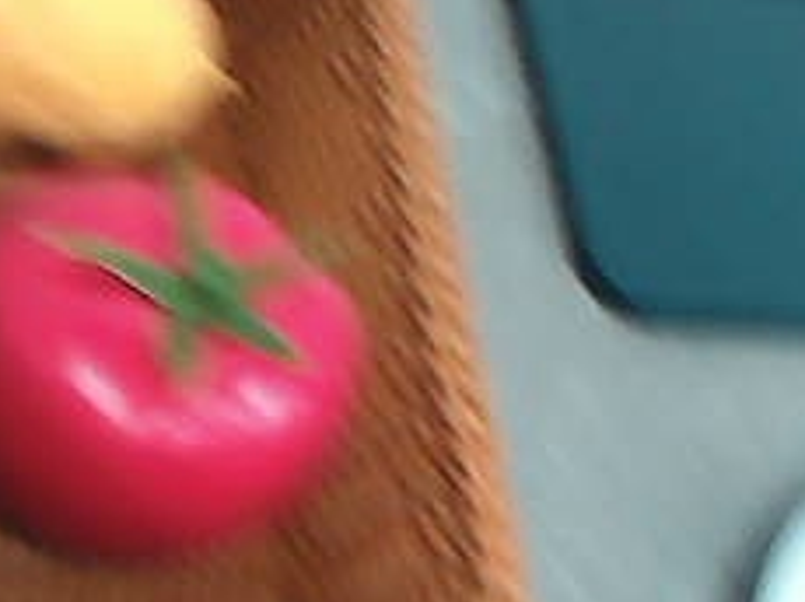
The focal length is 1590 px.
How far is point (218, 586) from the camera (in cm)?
35.8
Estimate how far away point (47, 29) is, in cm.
34.2
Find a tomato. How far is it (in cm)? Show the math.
Pixel: (145, 386)
Edge pixels: (145, 176), (145, 554)
Size in pixels = 554 - 176 = 378 px
Physical size ≈ 7.5 cm
Distance = focal length · physical size / size in pixels = 1590 · 7.5 / 378 = 31.5 cm
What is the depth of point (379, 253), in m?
0.366
